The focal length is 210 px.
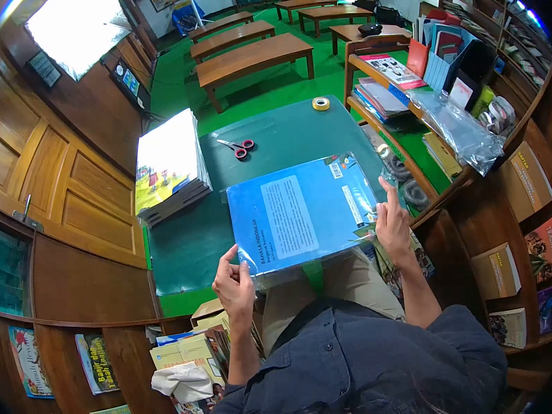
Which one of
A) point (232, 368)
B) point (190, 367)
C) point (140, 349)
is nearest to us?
point (232, 368)

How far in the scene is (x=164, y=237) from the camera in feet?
1.540

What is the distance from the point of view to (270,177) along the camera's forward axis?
461mm

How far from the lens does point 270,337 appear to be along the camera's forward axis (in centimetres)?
49.9

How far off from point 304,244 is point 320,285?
25.3cm

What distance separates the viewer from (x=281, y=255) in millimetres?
396

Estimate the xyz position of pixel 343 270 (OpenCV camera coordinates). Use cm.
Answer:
(18.8, 17.6, 55.2)

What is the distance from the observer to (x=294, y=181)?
0.451m

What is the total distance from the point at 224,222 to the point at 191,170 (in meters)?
0.140

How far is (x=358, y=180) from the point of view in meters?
0.425

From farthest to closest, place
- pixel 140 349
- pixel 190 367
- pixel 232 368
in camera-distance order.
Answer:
pixel 140 349
pixel 190 367
pixel 232 368

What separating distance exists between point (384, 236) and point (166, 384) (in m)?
0.662

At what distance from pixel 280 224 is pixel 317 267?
0.303 meters

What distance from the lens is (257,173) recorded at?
492 millimetres

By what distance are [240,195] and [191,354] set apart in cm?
45.4

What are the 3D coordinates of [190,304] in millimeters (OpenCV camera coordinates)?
(-515, 593, 1116)

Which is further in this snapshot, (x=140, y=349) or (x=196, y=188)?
(x=140, y=349)

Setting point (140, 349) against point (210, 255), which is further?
point (140, 349)

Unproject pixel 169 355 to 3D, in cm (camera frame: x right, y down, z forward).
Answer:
(-30.4, 42.9, 44.0)

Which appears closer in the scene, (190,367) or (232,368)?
(232,368)

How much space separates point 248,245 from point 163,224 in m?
0.244

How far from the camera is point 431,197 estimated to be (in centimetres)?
72.4

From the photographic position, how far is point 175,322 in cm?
72.7
